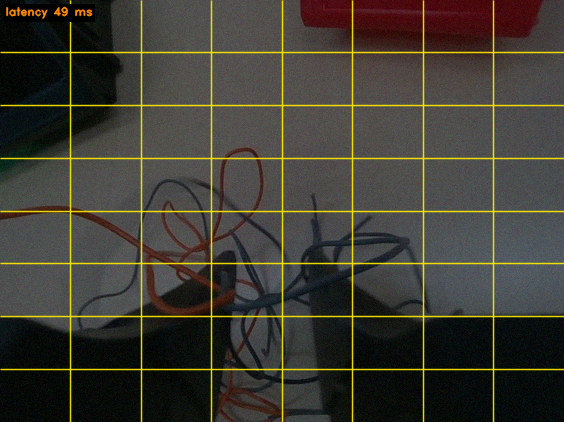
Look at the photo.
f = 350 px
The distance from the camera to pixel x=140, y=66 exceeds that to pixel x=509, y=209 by 11.9cm.
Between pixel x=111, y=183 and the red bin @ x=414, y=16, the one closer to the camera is the red bin @ x=414, y=16.
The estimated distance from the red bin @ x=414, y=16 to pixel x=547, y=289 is 14.6cm.
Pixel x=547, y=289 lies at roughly 15.5cm from the camera.
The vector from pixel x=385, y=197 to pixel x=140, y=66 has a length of 23.0cm.
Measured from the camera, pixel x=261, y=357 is 19.1cm away.
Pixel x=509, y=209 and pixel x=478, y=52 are 9.2cm apart.
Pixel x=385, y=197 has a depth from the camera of 19.0cm.
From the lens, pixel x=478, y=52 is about 19.3cm away.
